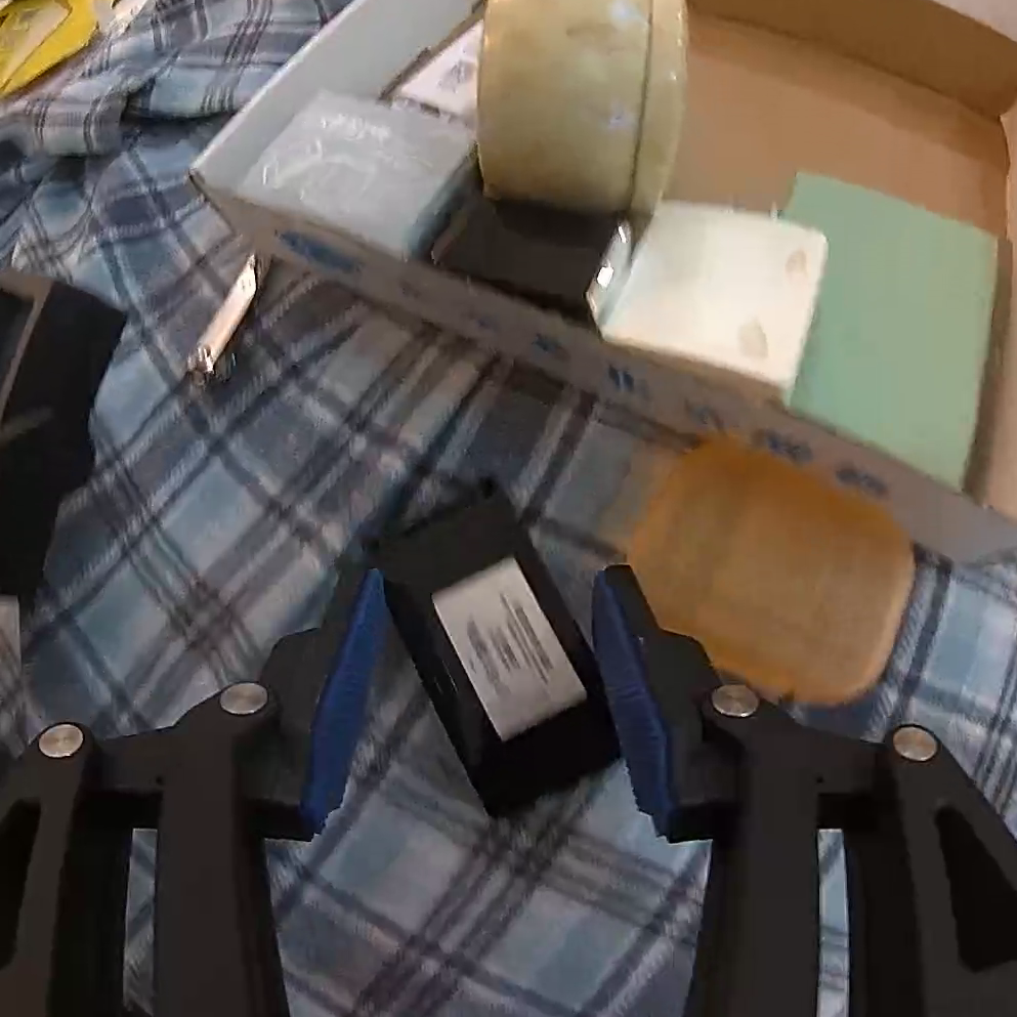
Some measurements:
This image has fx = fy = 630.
What distance separates the green card from the camera? -> 13.8 centimetres.
Who is nearer to the camera, the small metal clip or the white label? -> The white label.
How far should the jaws open to grab the white label? -> 1.9 centimetres.
Can you measure the small metal clip seen at (223,325) to the white label seen at (505,647)? -> 13.1 centimetres.
What distance separates the cream round tin from the camera? -> 12.3 centimetres.
